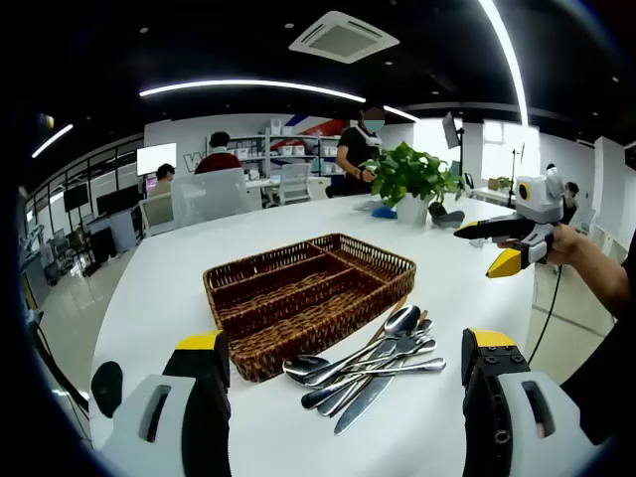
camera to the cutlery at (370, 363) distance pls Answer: Close to 235 millimeters.
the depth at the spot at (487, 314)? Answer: Roughly 296 millimeters.
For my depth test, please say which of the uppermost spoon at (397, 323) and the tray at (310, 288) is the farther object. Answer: the tray
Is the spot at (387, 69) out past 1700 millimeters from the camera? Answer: Yes
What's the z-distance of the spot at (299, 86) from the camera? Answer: 2947 millimeters or so.
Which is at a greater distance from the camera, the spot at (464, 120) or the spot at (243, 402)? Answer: Farther: the spot at (464, 120)
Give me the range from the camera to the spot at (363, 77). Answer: Close to 3029 millimeters.
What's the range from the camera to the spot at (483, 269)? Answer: 444 millimeters or so.
